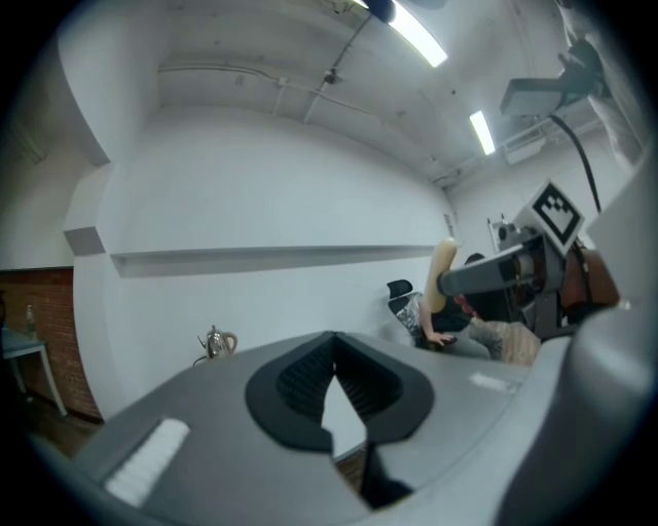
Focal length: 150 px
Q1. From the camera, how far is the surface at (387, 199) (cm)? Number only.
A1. 176.7

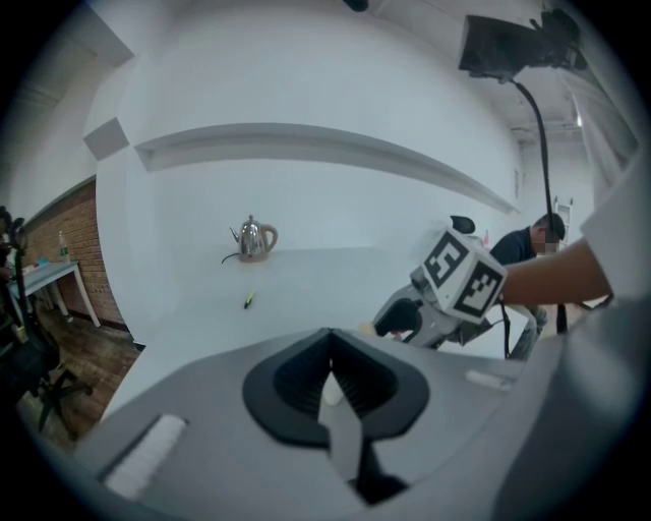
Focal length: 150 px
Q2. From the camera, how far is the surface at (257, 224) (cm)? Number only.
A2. 73.9

